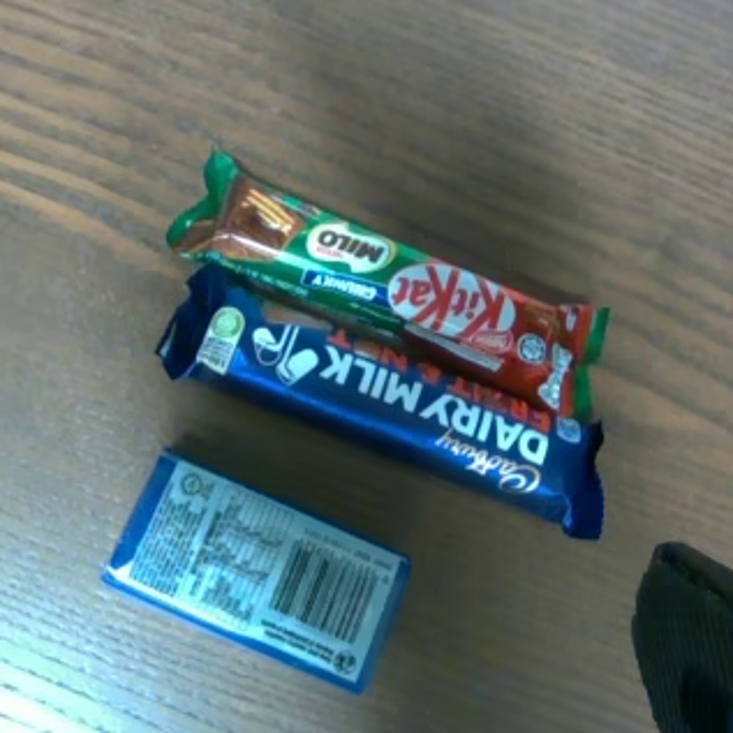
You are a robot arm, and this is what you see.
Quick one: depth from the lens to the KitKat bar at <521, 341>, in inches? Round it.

9 inches

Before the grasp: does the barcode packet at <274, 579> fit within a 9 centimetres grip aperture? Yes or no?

yes

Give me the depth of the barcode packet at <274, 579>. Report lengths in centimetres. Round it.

20 centimetres

